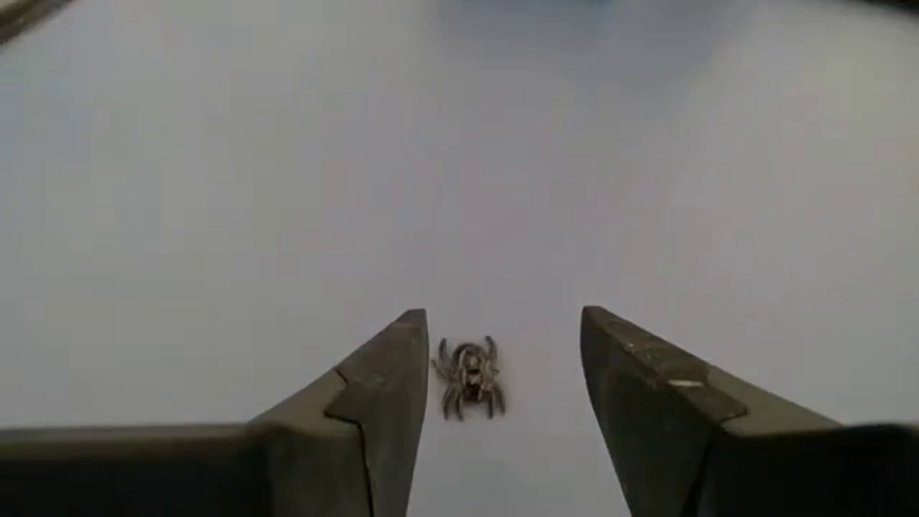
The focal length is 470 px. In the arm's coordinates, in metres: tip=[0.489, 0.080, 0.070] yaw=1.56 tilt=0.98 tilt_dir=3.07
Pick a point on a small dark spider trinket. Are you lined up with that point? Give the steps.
Small dark spider trinket: pixel (467, 366)
Spot straight below the gripper: (470, 422)
Offset right in the picture ≈ -0.001 m
Offset up in the picture ≈ 0.019 m
Picture right, in the arm's axes = (cos(yaw), sin(yaw)) = (cos(1.56), sin(1.56)) = (0.011, 1.000)
Picture up, in the arm's axes = (-sin(yaw), cos(yaw)) = (-1.000, 0.011)
Move = offset right × picture right + offset up × picture up = -0.001 × (0.011, 1.000) + 0.019 × (-1.000, 0.011) = (-0.019, -0.001) m
New position = tip + move = (0.489, 0.080) + (-0.019, -0.001) = (0.470, 0.079) m
Distance to move = √((-0.019)² + (-0.001)²) = 0.019 m
Lined up (within 0.02 m)? 0.019 < 0.02, so yes
